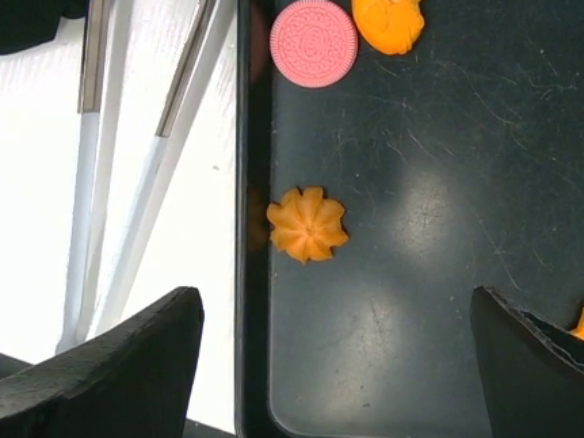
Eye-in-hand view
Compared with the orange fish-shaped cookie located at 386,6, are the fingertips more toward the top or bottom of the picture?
bottom
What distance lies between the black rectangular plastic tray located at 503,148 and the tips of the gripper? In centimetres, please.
20.1
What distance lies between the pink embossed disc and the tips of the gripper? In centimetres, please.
19.0
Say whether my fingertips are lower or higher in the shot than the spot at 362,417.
higher
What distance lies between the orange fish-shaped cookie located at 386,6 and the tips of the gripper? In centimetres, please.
18.9
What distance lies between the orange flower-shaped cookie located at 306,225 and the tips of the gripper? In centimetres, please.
17.0
